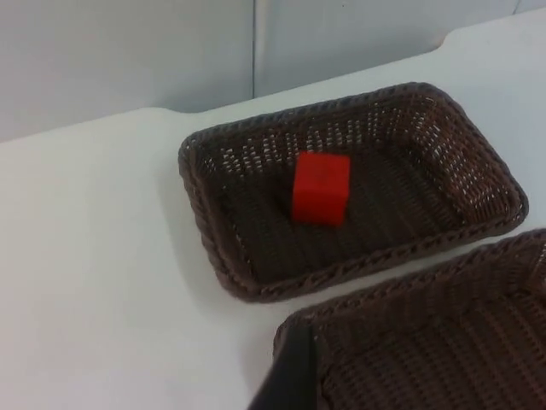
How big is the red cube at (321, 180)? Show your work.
Real size: about 6.6 cm
Edges: (317, 223), (325, 154)
Size in pixels = sqrt((325 - 317)^2 + (223 - 154)^2) = 69 px
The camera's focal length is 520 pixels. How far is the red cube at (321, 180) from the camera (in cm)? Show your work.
Depth = focal length * real size / size in pixels = 520 * 6.6 / 69 = 49.7 cm
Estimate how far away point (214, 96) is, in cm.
64.8
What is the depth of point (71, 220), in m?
0.52
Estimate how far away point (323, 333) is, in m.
0.42
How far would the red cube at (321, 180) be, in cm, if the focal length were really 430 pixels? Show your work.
Depth = focal length * real size / size in pixels = 430 * 6.6 / 69 = 41.1 cm
